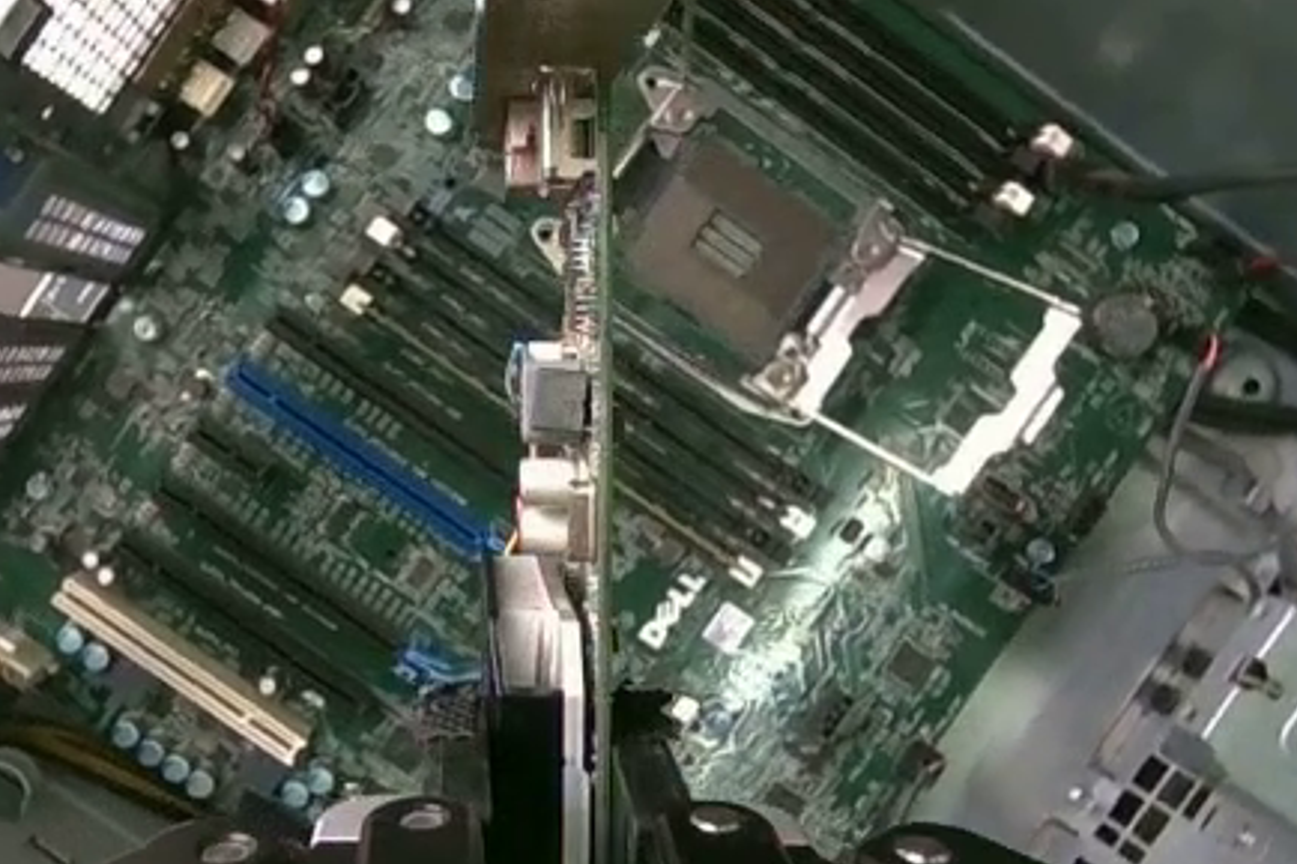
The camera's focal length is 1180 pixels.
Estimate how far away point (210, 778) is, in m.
0.35
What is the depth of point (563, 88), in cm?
14.4
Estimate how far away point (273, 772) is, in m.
0.35
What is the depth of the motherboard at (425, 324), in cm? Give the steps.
Physical span ≈ 30.5 cm
Edges: (120, 109), (960, 702)
Span in the image = √((960 − 120)² + (702 − 109)²) = 1028 px
Depth = focal length × physical span / span in the image = 1180 × 30.5 / 1028 = 35.0 cm
